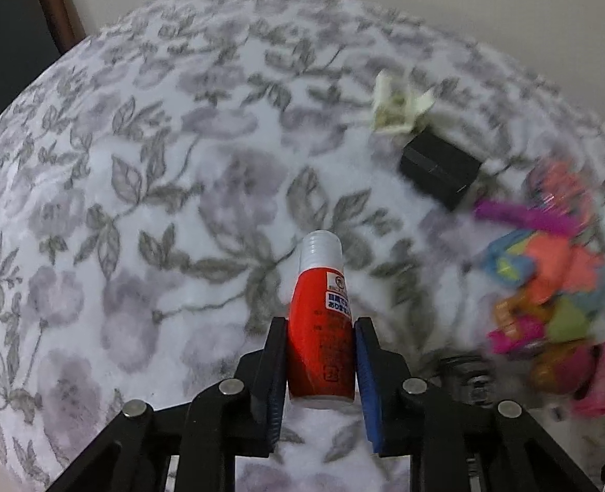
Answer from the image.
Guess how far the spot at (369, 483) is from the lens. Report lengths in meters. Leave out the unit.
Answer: 0.13
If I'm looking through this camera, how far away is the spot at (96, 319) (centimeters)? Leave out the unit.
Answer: 17
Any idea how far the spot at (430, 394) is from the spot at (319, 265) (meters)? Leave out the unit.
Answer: 0.07
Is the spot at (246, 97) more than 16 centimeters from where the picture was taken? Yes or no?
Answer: yes
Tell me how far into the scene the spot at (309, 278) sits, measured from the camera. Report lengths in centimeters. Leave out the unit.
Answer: 12
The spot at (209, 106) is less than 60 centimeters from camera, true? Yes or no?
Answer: yes
